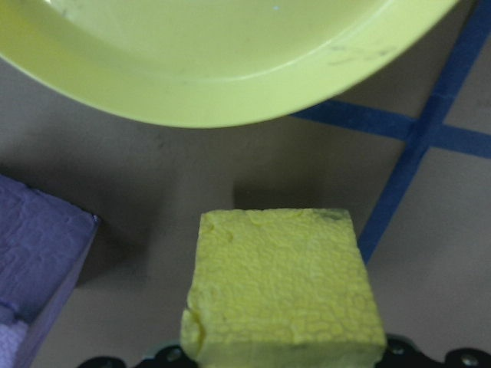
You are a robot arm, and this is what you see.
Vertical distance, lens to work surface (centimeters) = 13
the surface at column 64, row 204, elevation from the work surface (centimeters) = 0
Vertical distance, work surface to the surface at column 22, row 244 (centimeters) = 3
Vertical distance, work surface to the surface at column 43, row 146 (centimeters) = 0
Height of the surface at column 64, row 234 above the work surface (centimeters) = 2
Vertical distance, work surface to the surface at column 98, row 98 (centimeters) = 2
